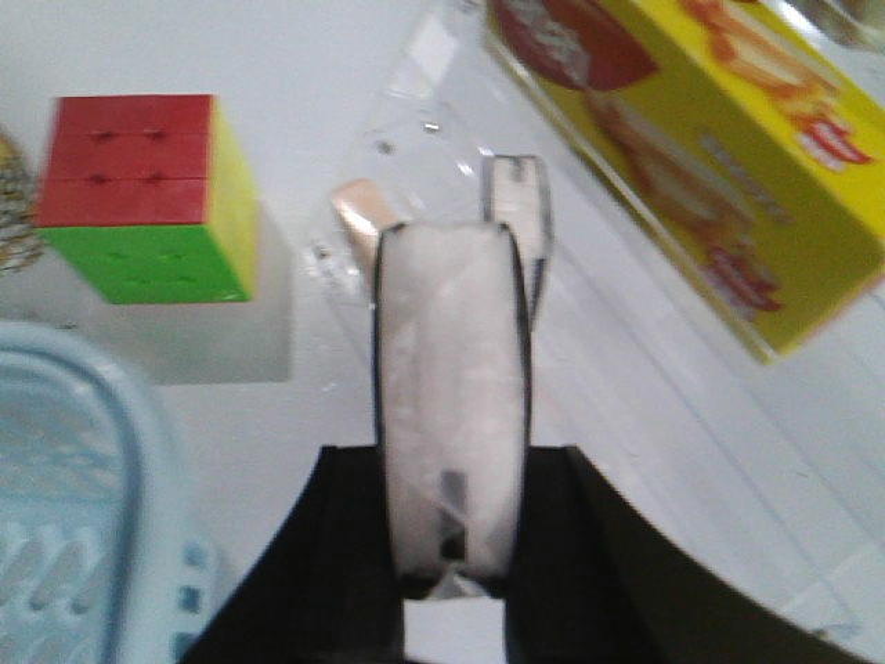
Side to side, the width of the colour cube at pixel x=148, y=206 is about 0.126 meters.
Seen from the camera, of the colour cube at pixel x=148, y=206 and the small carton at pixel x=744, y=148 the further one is the colour cube.
